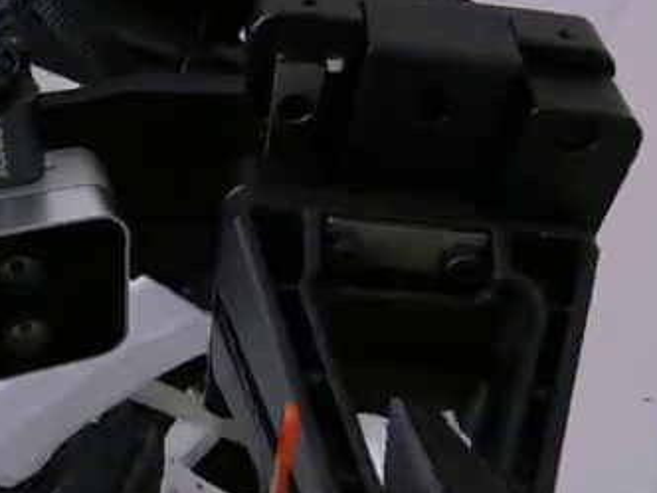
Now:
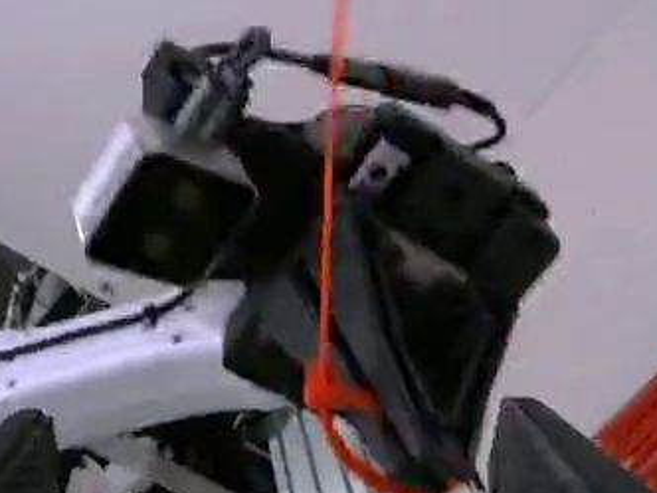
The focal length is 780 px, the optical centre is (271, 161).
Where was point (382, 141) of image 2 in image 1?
moved
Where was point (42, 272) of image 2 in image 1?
hidden
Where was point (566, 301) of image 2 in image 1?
[655, 237]
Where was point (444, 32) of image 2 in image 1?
out of view
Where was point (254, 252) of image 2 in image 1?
moved
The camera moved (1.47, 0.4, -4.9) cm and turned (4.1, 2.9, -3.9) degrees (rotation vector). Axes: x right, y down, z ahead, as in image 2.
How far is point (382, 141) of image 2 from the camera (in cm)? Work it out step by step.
Match in image 1: it moved, so can't triangulate
Depth by eye ≈ 23.8 cm
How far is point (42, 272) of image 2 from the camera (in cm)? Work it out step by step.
Match in image 1: hidden, so can't triangulate
Depth by eye ≈ 198.3 cm
